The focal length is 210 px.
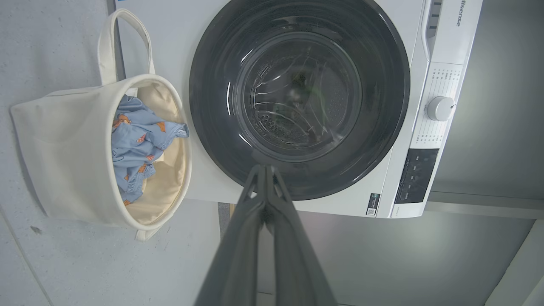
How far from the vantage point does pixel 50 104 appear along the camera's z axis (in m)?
0.291

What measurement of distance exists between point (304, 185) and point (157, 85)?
40.1cm

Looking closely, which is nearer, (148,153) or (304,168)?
(148,153)

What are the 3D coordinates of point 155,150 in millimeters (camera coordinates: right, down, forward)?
(-214, 3, 379)

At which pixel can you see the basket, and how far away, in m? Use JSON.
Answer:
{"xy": [64, 153], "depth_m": 0.298}

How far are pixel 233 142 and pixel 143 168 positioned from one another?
204 millimetres

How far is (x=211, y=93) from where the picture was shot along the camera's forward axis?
0.476 meters

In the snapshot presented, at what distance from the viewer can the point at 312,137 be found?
521 millimetres

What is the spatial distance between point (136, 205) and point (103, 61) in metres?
0.280

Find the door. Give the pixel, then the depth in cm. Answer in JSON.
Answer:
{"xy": [297, 97], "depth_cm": 51.9}

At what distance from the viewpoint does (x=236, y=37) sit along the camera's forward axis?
0.448 metres

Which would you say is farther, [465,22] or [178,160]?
[178,160]

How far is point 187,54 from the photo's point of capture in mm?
484

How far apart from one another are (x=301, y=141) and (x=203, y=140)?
0.793ft

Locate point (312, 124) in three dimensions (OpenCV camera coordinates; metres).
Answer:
(0.102, -0.060, 0.519)

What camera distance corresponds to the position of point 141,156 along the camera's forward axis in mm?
354

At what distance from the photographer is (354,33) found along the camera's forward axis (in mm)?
424

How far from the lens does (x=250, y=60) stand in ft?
1.621

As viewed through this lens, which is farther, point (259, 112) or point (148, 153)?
point (259, 112)
